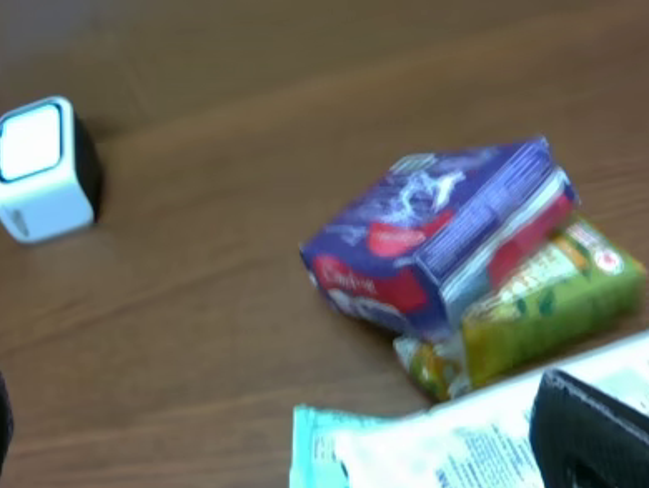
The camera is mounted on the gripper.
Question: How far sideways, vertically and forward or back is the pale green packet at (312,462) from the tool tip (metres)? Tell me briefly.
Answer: Move the gripper 0.023 meters right, 0.182 meters down and 0.137 meters forward.

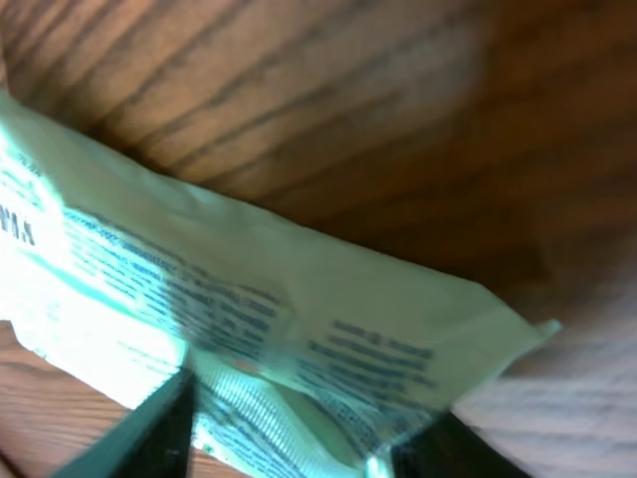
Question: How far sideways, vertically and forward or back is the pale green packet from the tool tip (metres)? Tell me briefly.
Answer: Move the gripper 0.030 meters left, 0.023 meters up and 0.011 meters forward.

